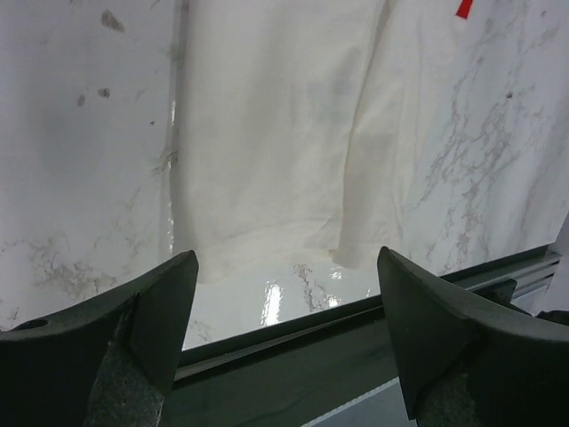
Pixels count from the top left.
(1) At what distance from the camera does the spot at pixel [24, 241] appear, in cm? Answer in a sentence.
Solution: From the lens, the spot at pixel [24, 241] is about 18.2 cm away.
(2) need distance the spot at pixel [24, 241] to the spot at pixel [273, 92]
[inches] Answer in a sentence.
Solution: As the crow flies, the spot at pixel [24, 241] to the spot at pixel [273, 92] is 6.6 in.
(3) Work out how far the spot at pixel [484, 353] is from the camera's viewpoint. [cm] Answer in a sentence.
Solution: The spot at pixel [484, 353] lies at roughly 6.8 cm from the camera.
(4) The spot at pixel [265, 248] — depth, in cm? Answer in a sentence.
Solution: The distance between the lens and the spot at pixel [265, 248] is 27.3 cm.
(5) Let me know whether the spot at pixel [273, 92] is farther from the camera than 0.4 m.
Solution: No.
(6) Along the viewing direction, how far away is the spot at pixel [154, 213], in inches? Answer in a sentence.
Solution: The spot at pixel [154, 213] lies at roughly 8.4 in from the camera.
